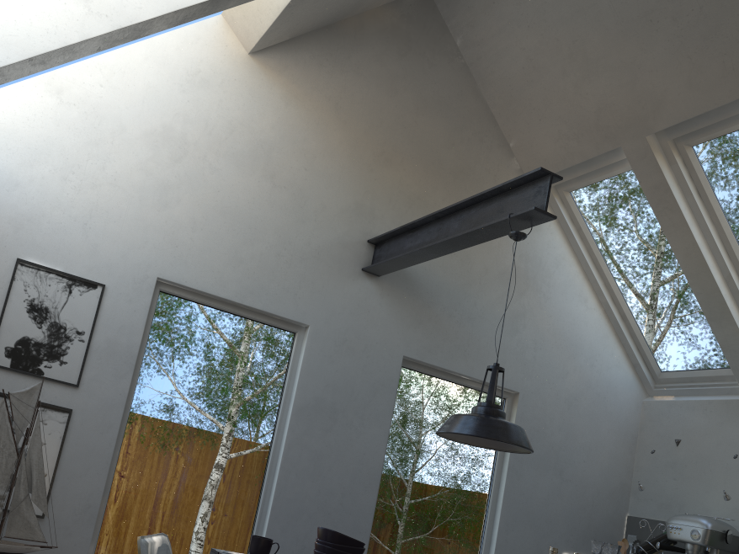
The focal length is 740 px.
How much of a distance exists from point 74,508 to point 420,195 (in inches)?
117

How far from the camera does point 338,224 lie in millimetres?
4751

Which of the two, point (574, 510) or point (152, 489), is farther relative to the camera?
point (574, 510)

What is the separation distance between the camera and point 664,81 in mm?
4514

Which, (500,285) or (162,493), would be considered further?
(500,285)

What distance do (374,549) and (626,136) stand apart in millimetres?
3027

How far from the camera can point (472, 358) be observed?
510 centimetres

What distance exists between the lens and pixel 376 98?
16.6 ft

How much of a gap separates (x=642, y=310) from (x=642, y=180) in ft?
3.79

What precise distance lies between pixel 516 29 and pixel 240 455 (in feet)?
10.7

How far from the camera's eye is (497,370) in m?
3.37

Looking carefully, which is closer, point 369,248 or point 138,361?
point 138,361

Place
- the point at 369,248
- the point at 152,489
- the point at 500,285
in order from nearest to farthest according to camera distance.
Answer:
1. the point at 152,489
2. the point at 369,248
3. the point at 500,285

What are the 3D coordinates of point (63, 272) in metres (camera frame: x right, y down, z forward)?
(-1.64, -0.03, 3.83)

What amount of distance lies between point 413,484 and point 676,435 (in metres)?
2.04

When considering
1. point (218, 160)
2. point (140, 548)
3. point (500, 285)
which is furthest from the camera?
point (500, 285)

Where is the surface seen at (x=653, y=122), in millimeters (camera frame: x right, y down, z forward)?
(1674, -896, 4681)

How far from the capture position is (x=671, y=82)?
4486mm

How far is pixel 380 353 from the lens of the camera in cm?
475

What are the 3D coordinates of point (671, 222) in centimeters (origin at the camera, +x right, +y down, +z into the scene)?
(188, -33, 492)

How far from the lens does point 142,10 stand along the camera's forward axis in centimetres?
327

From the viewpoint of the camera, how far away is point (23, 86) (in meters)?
3.91

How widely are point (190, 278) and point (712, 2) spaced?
3.10m
